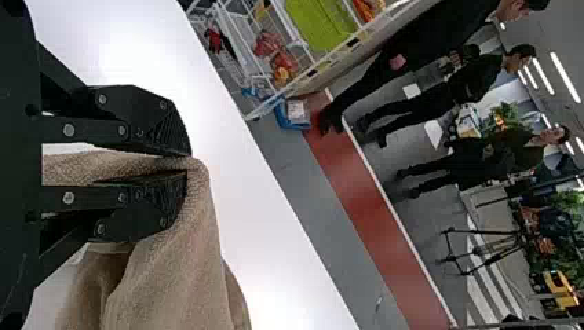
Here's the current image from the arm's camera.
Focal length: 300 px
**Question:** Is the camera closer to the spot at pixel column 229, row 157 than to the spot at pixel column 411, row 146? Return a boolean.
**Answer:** true

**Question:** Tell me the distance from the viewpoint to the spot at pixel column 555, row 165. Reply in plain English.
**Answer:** The spot at pixel column 555, row 165 is at a depth of 5.53 m.

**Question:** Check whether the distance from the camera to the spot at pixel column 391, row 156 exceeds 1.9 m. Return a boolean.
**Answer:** true

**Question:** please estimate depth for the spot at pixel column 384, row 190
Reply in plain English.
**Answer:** From where the picture was taken, the spot at pixel column 384, row 190 is about 3.24 m away.

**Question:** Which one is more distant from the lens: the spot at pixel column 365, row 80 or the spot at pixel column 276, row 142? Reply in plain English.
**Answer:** Of the pair the spot at pixel column 365, row 80 and the spot at pixel column 276, row 142, the one farther out is the spot at pixel column 365, row 80.

